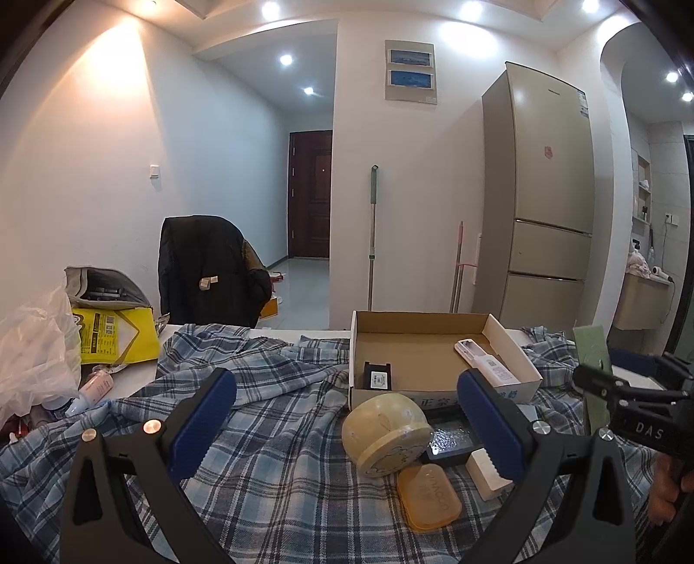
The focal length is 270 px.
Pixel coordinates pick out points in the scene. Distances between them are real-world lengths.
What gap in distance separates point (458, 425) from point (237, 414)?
247 millimetres

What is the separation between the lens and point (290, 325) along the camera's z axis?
215.2cm

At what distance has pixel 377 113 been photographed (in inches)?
53.59

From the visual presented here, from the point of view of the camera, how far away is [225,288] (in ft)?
4.190

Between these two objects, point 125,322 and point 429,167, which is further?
point 429,167

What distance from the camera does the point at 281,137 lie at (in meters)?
3.599

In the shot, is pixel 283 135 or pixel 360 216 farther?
pixel 283 135

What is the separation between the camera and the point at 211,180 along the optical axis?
214.3 centimetres

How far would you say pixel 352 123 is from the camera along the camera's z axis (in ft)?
4.604

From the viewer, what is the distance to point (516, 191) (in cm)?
96.2

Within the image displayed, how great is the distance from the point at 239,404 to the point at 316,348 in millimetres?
153

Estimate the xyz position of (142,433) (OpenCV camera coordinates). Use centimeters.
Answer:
(-6.1, 4.2, 5.3)

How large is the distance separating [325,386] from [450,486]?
0.627 feet

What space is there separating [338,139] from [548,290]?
1469mm

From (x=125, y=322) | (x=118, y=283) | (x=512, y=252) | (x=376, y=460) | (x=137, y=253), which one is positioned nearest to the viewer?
(x=376, y=460)

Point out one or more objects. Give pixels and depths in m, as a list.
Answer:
- checked cloth [269,434]: 0.239 m
- cardboard box [509,345]: 0.344 m

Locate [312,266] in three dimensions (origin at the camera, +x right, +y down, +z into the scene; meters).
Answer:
(-0.528, -0.405, 4.023)

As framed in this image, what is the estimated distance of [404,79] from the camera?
1.249m
